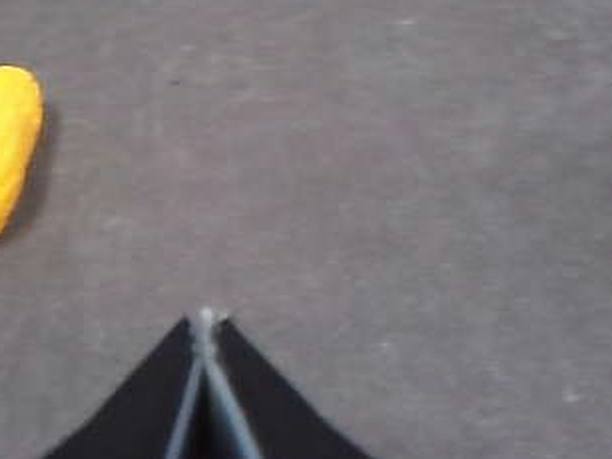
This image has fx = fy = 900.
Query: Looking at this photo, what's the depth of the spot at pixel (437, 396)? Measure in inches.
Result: It's roughly 13.1in from the lens.
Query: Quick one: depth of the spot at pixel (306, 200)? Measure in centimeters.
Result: Roughly 42.8cm.
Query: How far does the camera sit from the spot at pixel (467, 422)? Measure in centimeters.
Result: Somewhere near 32.3cm.
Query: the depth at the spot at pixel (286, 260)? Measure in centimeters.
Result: Roughly 38.8cm from the viewpoint.
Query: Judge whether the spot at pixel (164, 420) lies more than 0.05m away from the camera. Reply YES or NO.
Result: YES
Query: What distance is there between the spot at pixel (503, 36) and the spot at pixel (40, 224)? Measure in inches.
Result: About 14.0in, straight-line.
